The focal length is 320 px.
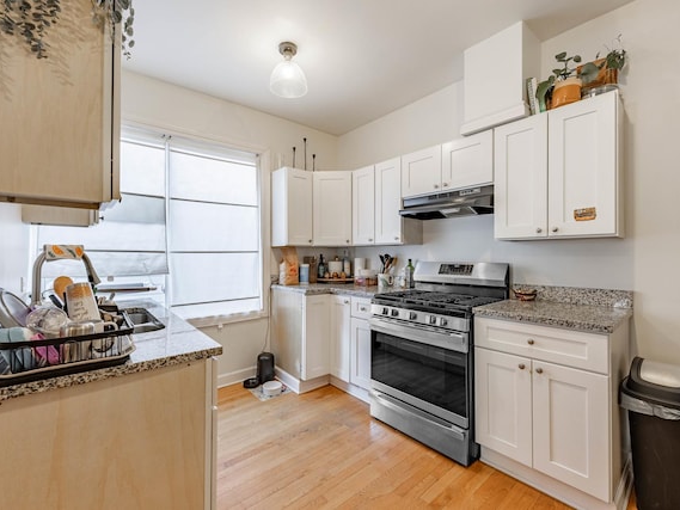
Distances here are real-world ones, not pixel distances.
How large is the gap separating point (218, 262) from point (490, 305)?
2.43 metres

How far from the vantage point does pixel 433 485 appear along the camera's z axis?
181cm

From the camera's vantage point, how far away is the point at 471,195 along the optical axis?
2.33m

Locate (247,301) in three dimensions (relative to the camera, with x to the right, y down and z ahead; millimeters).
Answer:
(-960, 485, 3364)

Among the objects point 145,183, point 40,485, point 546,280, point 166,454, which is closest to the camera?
point 40,485

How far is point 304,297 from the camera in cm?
296

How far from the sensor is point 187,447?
1137 mm

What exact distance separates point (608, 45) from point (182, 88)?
3243 millimetres

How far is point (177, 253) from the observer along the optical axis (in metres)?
2.93

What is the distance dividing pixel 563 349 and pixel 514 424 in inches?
20.8

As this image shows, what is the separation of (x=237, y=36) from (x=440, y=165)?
174 cm

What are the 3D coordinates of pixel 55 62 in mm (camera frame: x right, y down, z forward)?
(-826, -558, 933)

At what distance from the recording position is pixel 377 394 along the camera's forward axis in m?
2.49

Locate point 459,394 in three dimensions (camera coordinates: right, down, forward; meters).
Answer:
(0.74, 0.86, 2.01)

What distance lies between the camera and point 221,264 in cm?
320

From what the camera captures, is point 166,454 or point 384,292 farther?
point 384,292

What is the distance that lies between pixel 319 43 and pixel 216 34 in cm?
71

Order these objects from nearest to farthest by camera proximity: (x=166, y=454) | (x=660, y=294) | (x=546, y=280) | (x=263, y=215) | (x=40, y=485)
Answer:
(x=40, y=485), (x=166, y=454), (x=660, y=294), (x=546, y=280), (x=263, y=215)

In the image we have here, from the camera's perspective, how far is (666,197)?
6.06ft

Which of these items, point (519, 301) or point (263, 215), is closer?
point (519, 301)

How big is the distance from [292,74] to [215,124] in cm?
124

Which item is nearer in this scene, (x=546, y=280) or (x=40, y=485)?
(x=40, y=485)

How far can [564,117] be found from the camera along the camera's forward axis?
6.31 feet
